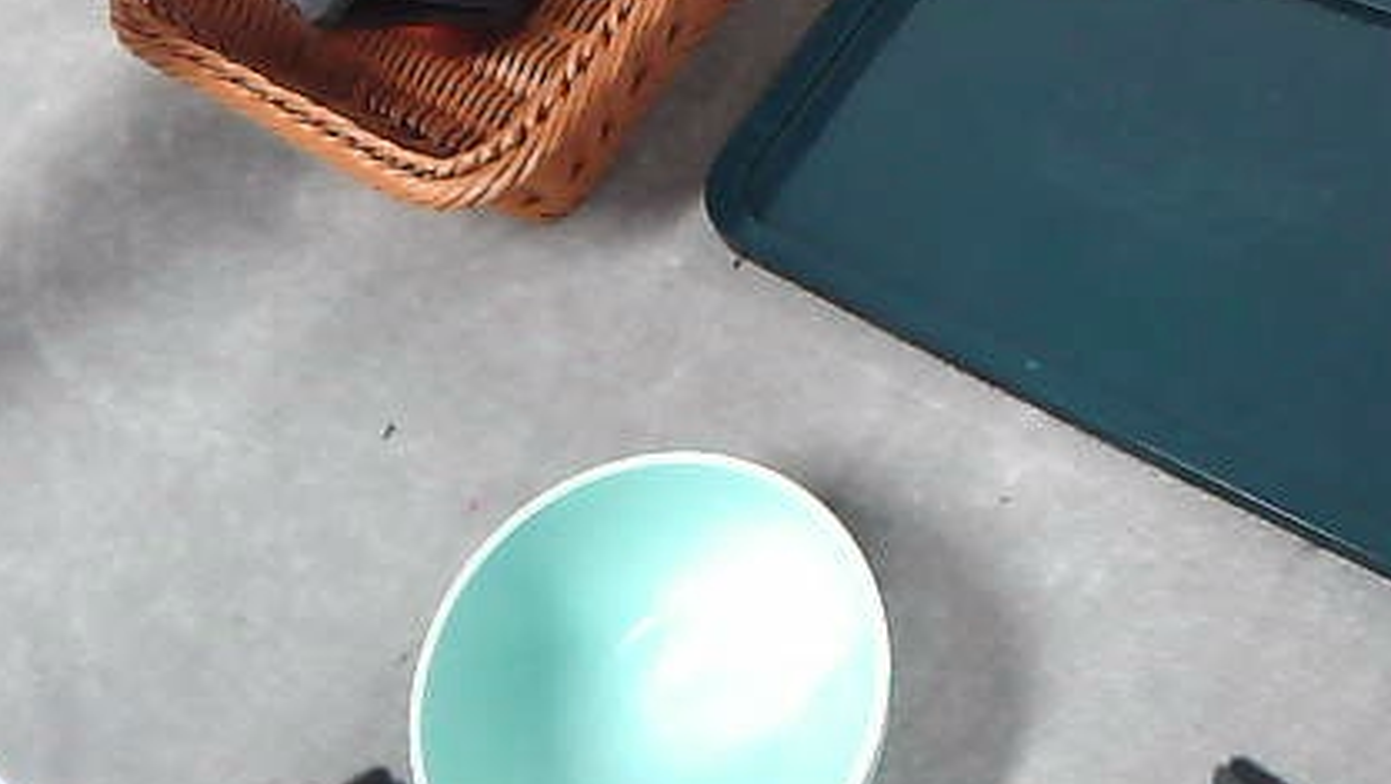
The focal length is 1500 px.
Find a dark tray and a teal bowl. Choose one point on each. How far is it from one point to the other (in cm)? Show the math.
Dark tray: at (1362, 248), depth ≈ 41.3 cm
Teal bowl: at (652, 692), depth ≈ 41.3 cm
Gap across the image ≈ 23.0 cm
Depth gap = 41.3 − 41.3 = 0.0 cm
Distance = √(gap across the image² + depth gap²) = √(23.0² + 0.0²) = 23.0 cm
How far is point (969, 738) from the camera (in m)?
0.39
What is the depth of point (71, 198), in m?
0.56
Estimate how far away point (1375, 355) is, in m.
0.40
